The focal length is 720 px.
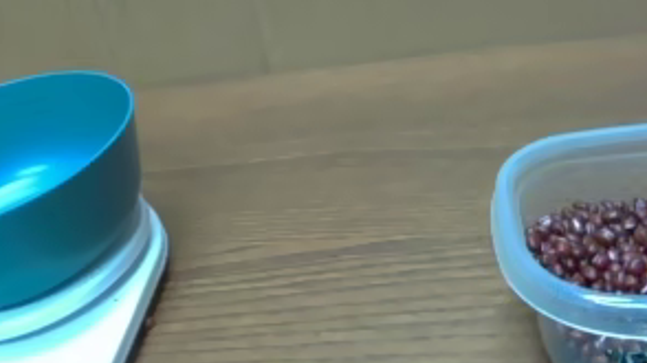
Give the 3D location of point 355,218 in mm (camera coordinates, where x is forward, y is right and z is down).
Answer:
(432, 18, 22)

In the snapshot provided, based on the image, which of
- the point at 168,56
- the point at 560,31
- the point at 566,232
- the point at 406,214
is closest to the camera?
the point at 566,232

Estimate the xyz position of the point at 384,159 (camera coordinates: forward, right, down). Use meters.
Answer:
(0.482, 0.039, -0.015)

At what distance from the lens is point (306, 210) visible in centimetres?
44.7

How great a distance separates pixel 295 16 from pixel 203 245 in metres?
0.26

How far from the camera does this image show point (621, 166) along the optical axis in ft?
1.09

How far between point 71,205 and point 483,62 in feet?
1.21

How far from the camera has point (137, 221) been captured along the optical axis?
1.283 feet

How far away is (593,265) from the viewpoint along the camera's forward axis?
29.9cm

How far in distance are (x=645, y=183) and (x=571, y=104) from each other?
17.9 cm

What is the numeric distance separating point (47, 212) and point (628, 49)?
0.44 m

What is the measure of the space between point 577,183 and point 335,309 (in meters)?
0.13

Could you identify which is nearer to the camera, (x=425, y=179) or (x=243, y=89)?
(x=425, y=179)

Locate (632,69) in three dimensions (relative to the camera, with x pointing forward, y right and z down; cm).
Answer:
(52.7, 22.0, -8.1)

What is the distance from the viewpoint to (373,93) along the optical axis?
1.865ft

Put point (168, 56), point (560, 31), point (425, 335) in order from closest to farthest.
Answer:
point (425, 335), point (560, 31), point (168, 56)

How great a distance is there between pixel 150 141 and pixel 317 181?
0.17 metres

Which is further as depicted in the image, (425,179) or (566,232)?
(425,179)

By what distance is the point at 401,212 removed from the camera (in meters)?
0.43

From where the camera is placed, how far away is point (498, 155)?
465 millimetres

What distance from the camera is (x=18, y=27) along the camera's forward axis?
0.64 m

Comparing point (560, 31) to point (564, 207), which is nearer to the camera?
point (564, 207)

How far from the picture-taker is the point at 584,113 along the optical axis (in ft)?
1.60
